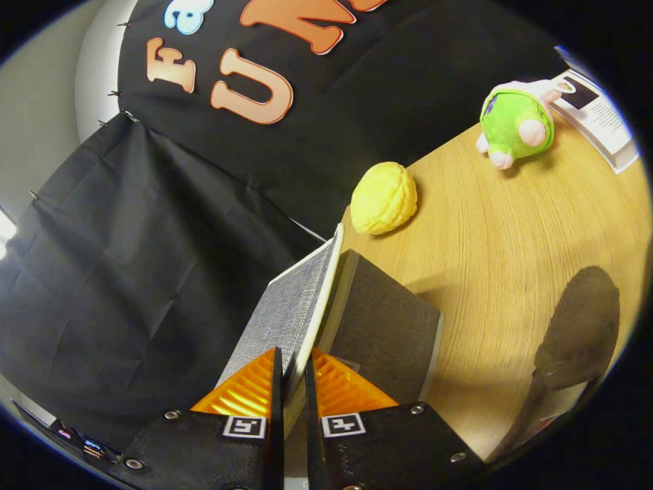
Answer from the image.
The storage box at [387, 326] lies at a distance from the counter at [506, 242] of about 20.9 cm.
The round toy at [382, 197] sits 45.9 cm from the camera.
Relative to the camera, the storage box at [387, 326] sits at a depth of 21.4 cm.
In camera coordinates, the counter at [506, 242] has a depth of 26.8 cm.
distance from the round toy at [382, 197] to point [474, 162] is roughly 21.4 cm
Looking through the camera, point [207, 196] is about 96.2 cm away.
